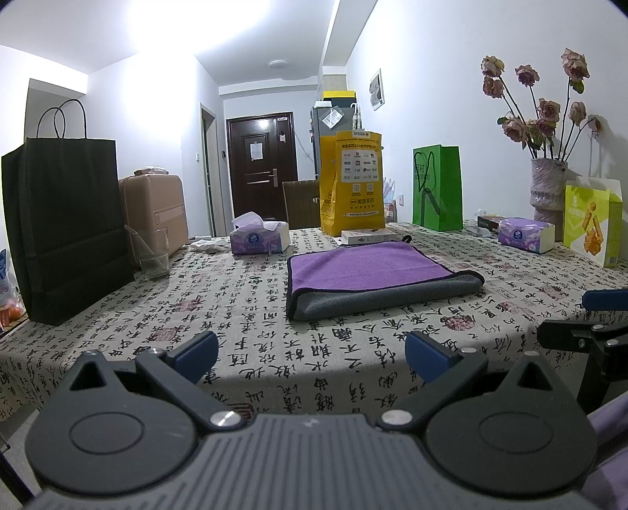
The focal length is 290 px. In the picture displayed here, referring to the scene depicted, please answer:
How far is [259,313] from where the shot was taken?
1.307 ft

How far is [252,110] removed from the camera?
452.4 centimetres

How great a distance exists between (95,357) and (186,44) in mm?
3819

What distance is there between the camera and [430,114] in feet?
4.895

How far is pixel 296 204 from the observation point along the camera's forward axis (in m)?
1.530

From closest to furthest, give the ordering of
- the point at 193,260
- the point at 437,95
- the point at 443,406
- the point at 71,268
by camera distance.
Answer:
the point at 443,406, the point at 71,268, the point at 193,260, the point at 437,95

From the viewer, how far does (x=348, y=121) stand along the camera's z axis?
314.9 cm

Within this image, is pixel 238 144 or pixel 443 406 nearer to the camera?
pixel 443 406

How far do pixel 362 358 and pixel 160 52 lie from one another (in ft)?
12.095

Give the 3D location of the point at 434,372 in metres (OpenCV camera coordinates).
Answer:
(0.050, 0.046, 0.107)

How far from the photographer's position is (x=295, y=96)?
175.91 inches

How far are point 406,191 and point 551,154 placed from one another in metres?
1.577

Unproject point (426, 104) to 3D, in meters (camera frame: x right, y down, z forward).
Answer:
(0.700, -0.968, 1.526)

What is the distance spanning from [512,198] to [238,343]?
1122 mm

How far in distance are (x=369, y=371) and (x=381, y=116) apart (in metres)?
2.644

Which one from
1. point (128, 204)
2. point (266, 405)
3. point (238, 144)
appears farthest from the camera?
point (238, 144)

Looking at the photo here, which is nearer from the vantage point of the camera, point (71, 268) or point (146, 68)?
point (71, 268)

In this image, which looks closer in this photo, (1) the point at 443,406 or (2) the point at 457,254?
(1) the point at 443,406

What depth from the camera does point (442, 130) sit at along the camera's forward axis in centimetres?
141.4

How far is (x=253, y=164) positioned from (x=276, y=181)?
508 mm

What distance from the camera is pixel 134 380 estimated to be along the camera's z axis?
0.253ft

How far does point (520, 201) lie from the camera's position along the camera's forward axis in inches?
35.18

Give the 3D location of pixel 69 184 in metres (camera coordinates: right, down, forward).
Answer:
(-0.436, -0.138, 0.379)
